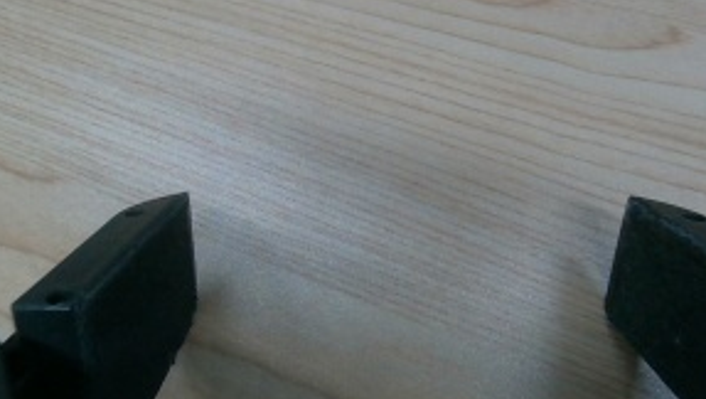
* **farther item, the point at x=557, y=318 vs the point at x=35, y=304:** The point at x=557, y=318.
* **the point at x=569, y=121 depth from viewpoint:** 0.123 m.
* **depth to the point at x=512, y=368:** 0.097 m.
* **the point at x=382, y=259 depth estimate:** 0.107 m.
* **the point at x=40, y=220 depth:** 0.111 m.
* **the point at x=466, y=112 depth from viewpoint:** 0.125 m.
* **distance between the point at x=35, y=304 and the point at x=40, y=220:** 0.059 m.
